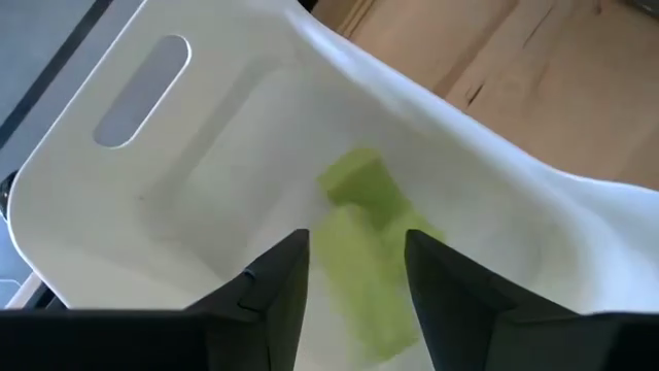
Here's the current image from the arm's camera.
1. Is the camera more than 30 cm away from the point at [238, 21]? Yes or no?
No.
2. Of the point at [196, 283] and the point at [45, 18], which one is farther from the camera?
The point at [45, 18].
3. What is the depth value of the point at [568, 239]?
14.9 cm.
4. whats closer to the camera the point at [270, 277] or the point at [499, 44]
The point at [270, 277].
5. Has the point at [106, 253] got more than 6.1 cm of space between it and the camera? Yes or no?
Yes.
6. Compute the norm of the vector from the point at [45, 18] to the point at [238, 21].
19.0 cm.
